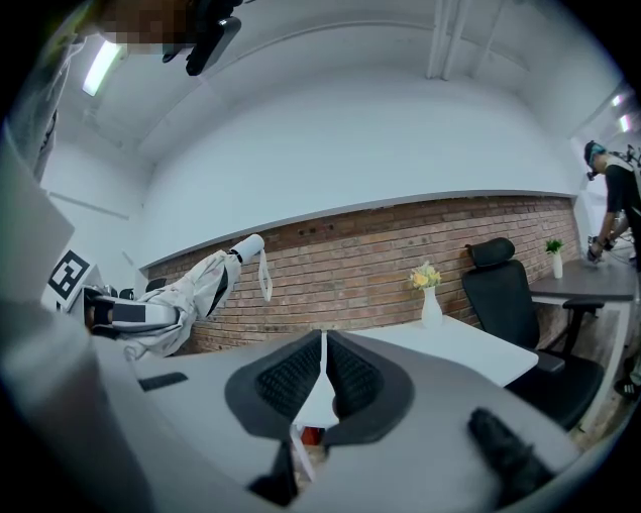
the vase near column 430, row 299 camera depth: 63 centimeters
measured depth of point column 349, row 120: 88 centimeters
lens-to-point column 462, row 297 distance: 71 centimeters
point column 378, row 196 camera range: 77 centimeters
